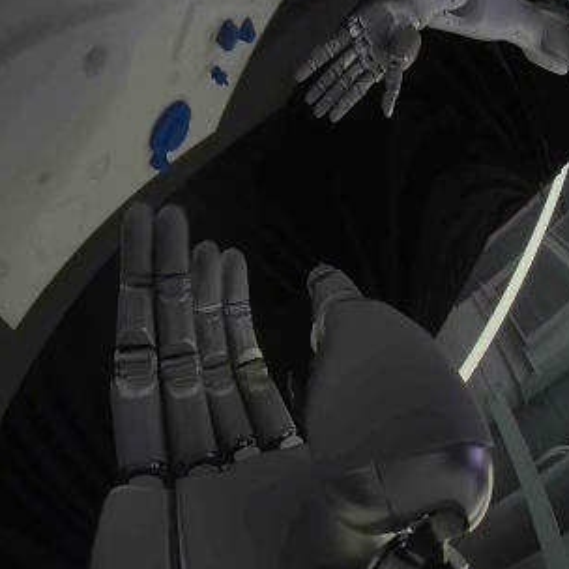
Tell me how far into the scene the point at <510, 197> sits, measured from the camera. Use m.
Roughly 1.093 m.

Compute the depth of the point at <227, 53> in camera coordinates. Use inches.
Roughly 10.8 in.

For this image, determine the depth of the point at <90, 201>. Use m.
Roughly 0.230 m.

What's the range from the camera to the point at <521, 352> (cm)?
Roughly 160.4 cm.

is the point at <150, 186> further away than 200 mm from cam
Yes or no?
Yes.

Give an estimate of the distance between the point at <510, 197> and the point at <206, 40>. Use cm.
Roughly 167.2 cm.

